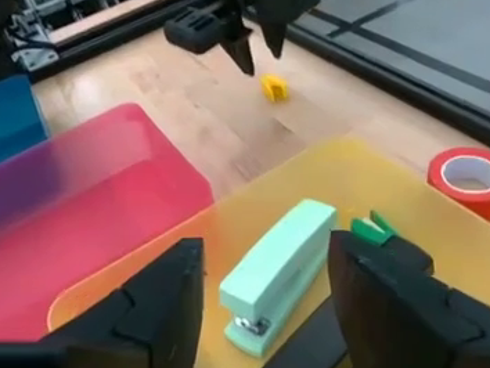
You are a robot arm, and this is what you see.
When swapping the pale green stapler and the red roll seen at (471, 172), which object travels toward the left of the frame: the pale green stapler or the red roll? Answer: The red roll
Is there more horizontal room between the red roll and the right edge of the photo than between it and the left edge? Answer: No
